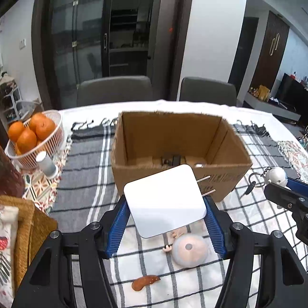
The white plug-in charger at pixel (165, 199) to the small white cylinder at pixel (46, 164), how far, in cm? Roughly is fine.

~36 cm

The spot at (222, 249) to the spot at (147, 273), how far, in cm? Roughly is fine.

~23 cm

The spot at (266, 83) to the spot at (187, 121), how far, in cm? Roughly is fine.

~311 cm

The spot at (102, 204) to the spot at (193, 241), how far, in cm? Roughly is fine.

~21 cm

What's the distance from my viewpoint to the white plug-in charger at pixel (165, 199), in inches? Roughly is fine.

~4 in

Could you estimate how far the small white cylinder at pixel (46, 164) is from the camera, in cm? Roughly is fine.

~31 cm

